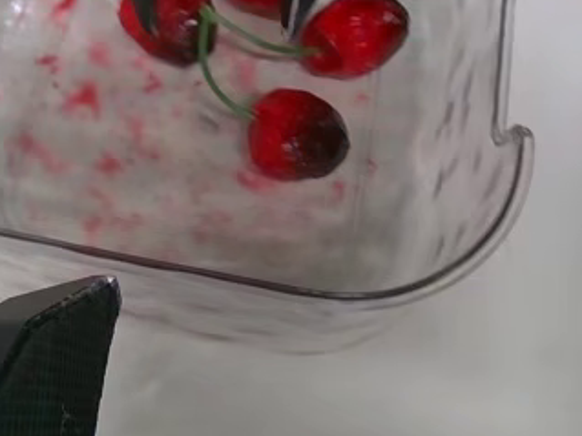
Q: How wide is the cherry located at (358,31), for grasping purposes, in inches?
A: Somewhere near 1.0 inches.
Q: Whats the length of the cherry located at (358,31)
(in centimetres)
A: 3.5 centimetres.
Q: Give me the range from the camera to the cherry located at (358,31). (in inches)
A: Roughly 8.7 inches from the viewpoint.
